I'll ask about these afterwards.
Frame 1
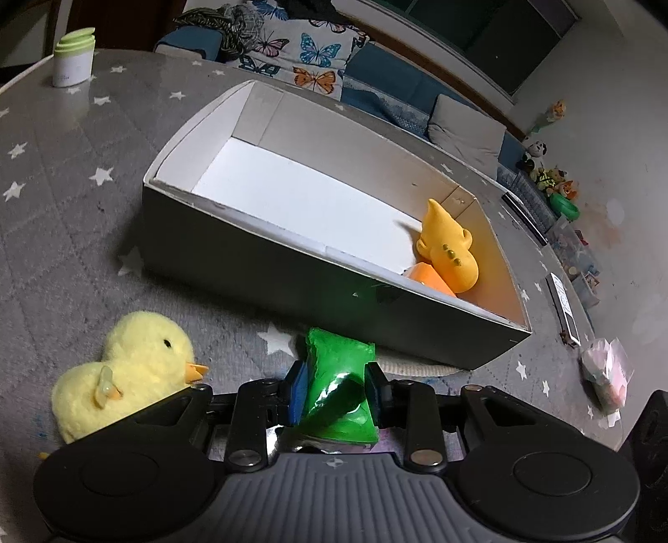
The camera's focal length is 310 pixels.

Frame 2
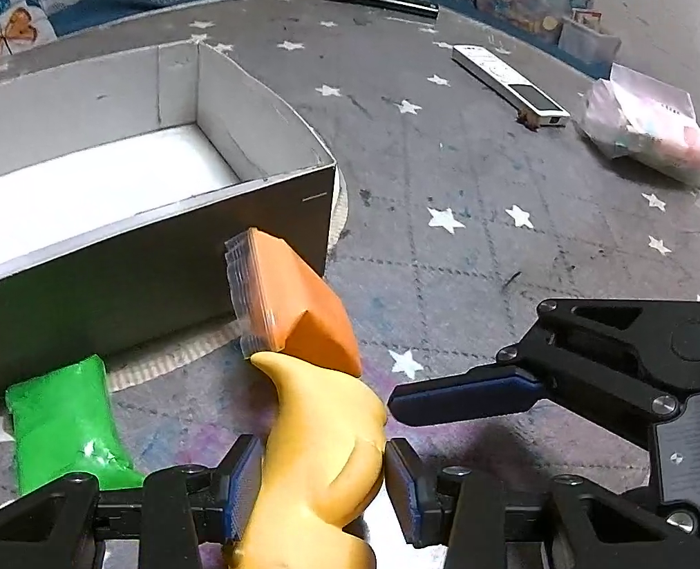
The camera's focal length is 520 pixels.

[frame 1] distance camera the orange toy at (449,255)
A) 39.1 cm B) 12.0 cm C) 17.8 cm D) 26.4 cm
D)
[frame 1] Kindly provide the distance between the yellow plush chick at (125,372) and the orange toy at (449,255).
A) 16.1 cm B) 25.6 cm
B)
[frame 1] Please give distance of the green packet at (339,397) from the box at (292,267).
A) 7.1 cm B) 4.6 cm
A)
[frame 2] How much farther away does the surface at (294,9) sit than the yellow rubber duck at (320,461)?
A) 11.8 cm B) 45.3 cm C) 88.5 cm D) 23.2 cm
B)
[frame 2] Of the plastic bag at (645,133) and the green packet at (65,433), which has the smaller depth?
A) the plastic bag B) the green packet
B)
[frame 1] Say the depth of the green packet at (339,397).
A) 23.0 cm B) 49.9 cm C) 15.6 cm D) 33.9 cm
C)
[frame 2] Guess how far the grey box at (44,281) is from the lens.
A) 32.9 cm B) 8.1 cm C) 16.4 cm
C)
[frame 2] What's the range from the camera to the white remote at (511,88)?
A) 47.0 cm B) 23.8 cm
A)
